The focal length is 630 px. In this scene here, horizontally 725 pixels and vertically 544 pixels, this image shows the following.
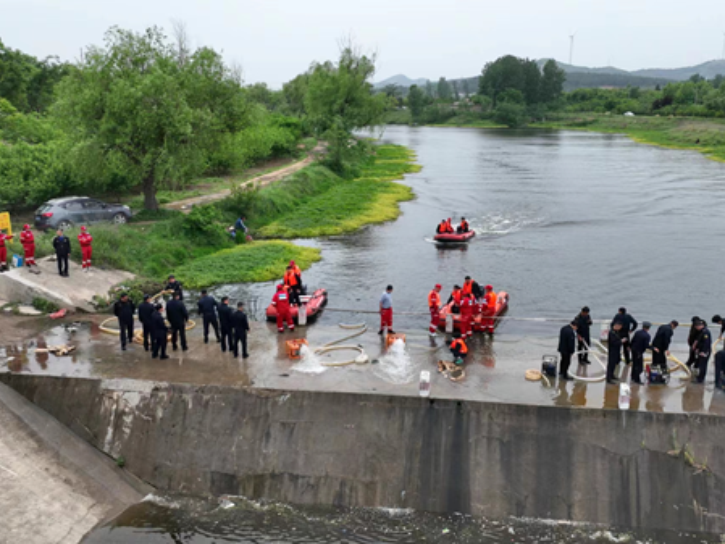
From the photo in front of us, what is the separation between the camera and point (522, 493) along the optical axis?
488 inches

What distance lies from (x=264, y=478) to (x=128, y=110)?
2210 cm

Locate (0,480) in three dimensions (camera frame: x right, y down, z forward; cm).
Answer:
(-692, 400, 1265)

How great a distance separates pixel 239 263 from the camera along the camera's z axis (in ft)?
95.5

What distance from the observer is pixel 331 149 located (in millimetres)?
61539

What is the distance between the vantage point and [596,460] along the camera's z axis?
12328 mm

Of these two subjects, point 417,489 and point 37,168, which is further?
point 37,168

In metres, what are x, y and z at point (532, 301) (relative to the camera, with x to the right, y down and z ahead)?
(6.95, 1.19, 25.37)

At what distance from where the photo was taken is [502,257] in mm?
33161

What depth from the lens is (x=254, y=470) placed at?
44.1 ft

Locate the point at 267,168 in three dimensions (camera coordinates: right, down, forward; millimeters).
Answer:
(-8665, -9484, 58580)

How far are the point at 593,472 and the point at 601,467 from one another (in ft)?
0.63

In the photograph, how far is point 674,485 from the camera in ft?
39.3

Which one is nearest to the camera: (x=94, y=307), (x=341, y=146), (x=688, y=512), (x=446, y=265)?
(x=688, y=512)

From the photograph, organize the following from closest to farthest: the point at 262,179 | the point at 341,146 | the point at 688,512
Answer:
the point at 688,512, the point at 262,179, the point at 341,146

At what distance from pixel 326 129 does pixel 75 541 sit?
5806 centimetres

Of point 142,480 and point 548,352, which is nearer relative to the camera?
point 142,480

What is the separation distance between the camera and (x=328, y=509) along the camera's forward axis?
42.3 feet

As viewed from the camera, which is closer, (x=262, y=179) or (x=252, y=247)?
(x=252, y=247)

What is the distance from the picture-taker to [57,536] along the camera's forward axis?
1193 cm

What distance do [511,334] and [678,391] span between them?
22.4 ft

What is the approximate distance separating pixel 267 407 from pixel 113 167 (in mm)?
21700

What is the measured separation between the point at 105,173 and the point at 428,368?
22.8m
